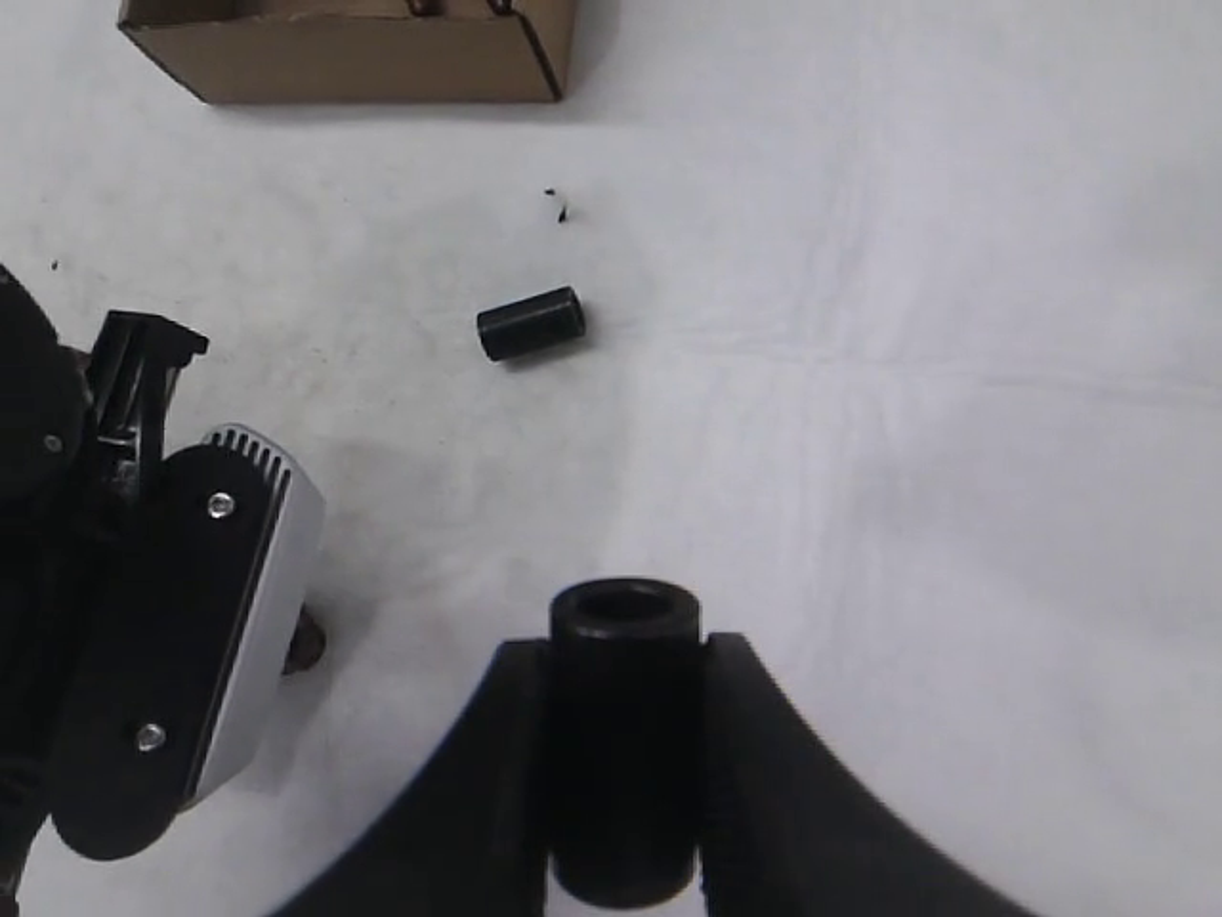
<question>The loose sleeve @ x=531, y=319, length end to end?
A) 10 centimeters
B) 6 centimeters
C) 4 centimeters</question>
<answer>C) 4 centimeters</answer>
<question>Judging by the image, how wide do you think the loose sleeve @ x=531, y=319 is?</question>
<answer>2 centimeters</answer>
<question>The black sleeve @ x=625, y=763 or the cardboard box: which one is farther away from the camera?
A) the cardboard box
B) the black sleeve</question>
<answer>A) the cardboard box</answer>
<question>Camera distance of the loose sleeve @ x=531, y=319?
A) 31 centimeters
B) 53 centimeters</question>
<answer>A) 31 centimeters</answer>
